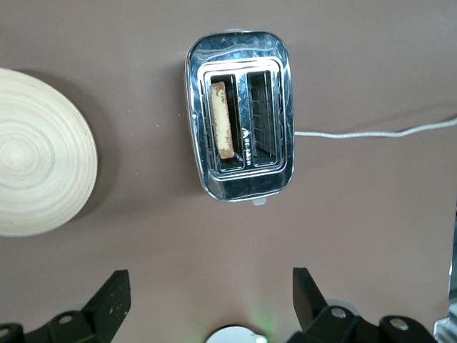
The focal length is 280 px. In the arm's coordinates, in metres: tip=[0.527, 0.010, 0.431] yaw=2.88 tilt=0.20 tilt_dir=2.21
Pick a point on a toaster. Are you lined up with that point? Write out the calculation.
Toaster: pixel (238, 183)
Where the gripper would land: (191, 153)
Gap right in the image ~ 0.066 m
Gap up in the image ~ -0.020 m
Image right, in the arm's axes = (cos(yaw), sin(yaw)) = (cos(2.88), sin(2.88)) = (-0.966, 0.259)
Image up, in the arm's axes = (-sin(yaw), cos(yaw)) = (-0.259, -0.966)
Move = gap right * image right + gap up * image up = 0.066 * (-0.966, 0.259) + (-0.020) * (-0.259, -0.966) = (-0.059, 0.036) m
Target = tip + move = (0.527, 0.010) + (-0.059, 0.036) = (0.468, 0.046) m
Length of the move = sqrt((-0.059)**2 + 0.036**2) = 0.069 m
Lined up (within 0.02 m)? 0.069 >= 0.02, so no
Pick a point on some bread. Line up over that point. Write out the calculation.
Bread: pixel (223, 118)
Where the gripper would land: (191, 153)
Gap right in the image ~ 0.046 m
Gap up in the image ~ 0.077 m
Image right, in the arm's axes = (cos(yaw), sin(yaw)) = (cos(2.88), sin(2.88)) = (-0.966, 0.259)
Image up, in the arm's axes = (-sin(yaw), cos(yaw)) = (-0.259, -0.966)
Move = gap right * image right + gap up * image up = 0.046 * (-0.966, 0.259) + 0.077 * (-0.259, -0.966) = (-0.064, -0.062) m
Target = tip + move = (0.527, 0.010) + (-0.064, -0.062) = (0.463, -0.052) m
Length of the move = sqrt((-0.064)**2 + (-0.062)**2) = 0.089 m
Lined up before moving (within 0.02 m)? 0.089 >= 0.02, so no
